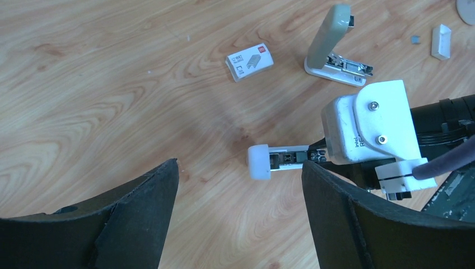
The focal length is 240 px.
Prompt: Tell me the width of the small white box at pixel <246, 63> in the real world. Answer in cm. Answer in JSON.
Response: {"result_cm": 3.2}

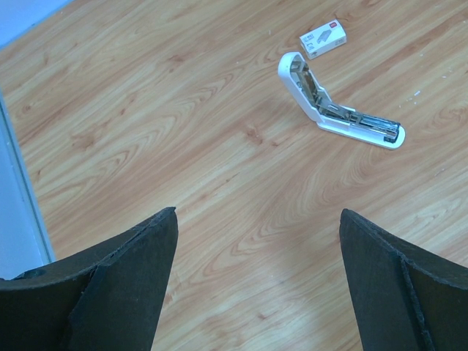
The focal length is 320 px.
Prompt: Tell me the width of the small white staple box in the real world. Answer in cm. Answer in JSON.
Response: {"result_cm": 3.3}

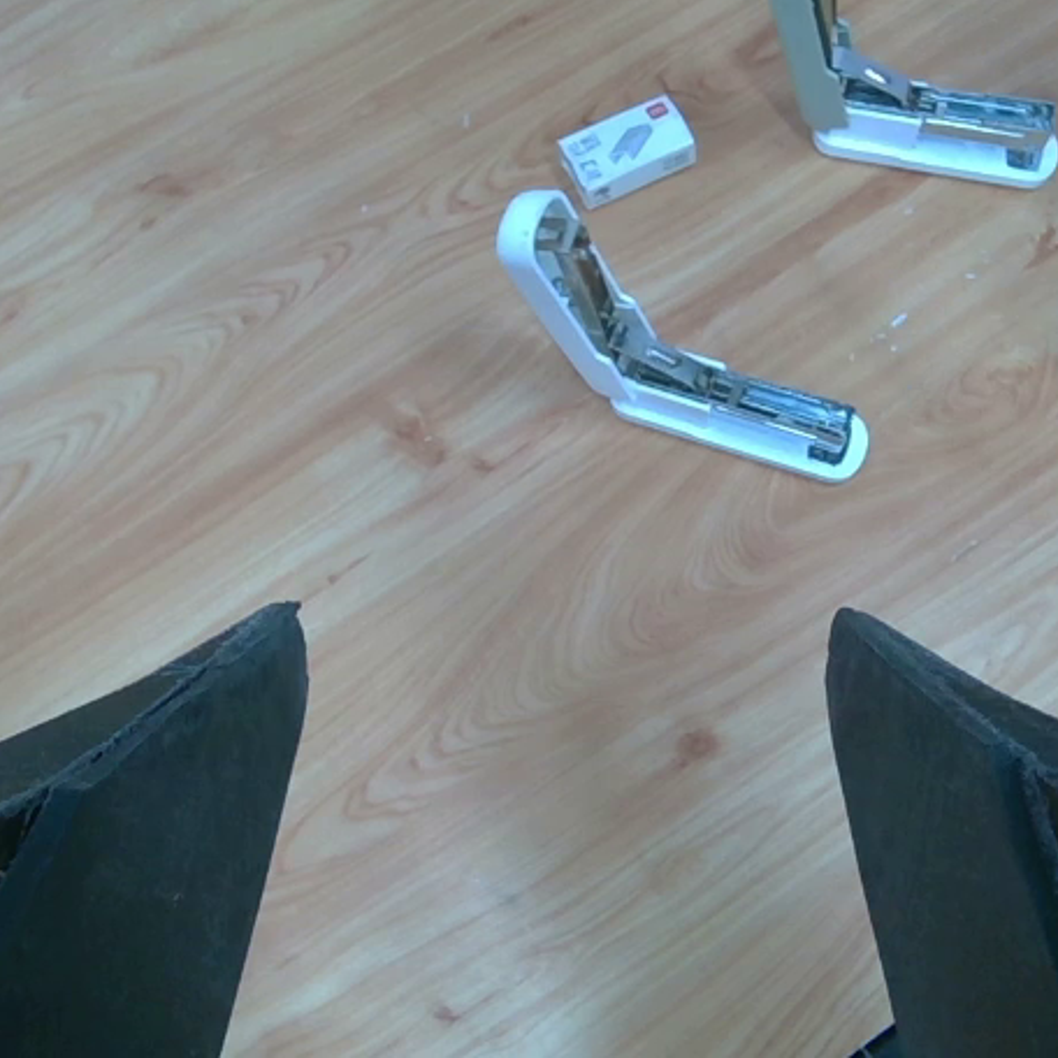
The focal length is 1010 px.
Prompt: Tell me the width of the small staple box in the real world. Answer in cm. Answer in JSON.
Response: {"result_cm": 3.3}

